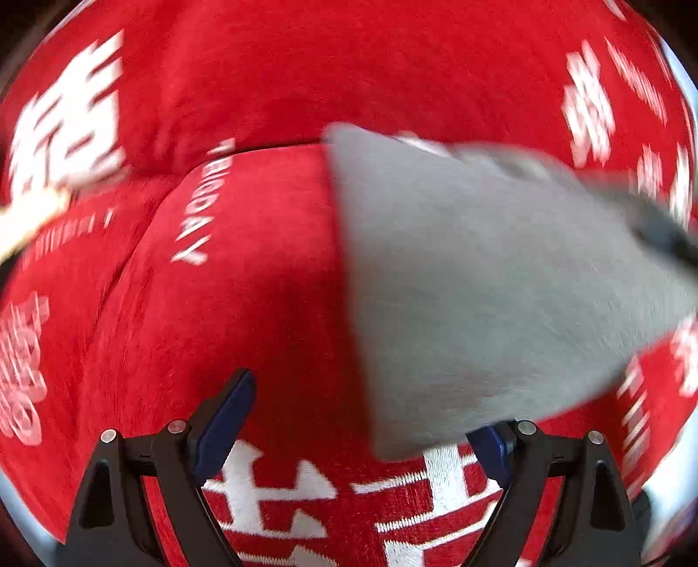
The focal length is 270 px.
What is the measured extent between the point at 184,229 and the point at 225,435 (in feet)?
0.64

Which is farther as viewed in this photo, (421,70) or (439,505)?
(421,70)

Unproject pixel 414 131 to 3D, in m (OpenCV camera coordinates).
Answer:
(0.080, -0.208, 0.286)

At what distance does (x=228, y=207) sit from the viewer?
21.8cm

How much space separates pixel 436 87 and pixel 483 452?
334 mm

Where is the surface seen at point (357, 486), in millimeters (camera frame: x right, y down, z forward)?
(3, 89, 104)

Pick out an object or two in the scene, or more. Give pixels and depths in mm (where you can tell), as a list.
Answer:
- small grey garment [480,284]
- red sofa cover [261,305]: 154 mm

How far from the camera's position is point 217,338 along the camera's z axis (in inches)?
5.50

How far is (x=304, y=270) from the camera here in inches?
6.77

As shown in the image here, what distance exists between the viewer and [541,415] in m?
0.09

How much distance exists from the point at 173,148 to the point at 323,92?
0.21 meters

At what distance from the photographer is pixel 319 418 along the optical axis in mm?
121

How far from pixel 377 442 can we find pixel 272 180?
0.24m

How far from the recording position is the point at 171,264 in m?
0.18

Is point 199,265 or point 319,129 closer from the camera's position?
point 199,265

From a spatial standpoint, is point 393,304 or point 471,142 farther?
point 471,142

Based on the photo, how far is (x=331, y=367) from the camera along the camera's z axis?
0.443 ft

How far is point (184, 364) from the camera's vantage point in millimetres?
129
